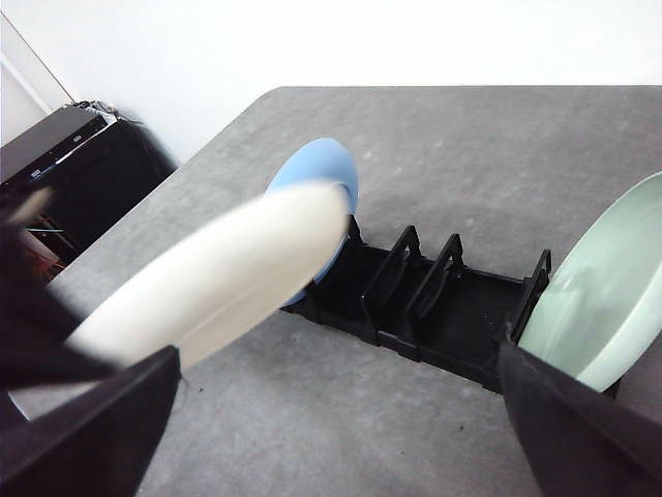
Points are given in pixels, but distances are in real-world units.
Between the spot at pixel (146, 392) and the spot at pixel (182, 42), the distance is 1260 millimeters.
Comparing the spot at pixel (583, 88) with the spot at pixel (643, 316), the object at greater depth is the spot at pixel (583, 88).
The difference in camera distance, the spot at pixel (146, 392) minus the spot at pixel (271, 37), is -879 millimeters.
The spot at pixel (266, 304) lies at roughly 313 millimeters from the camera.
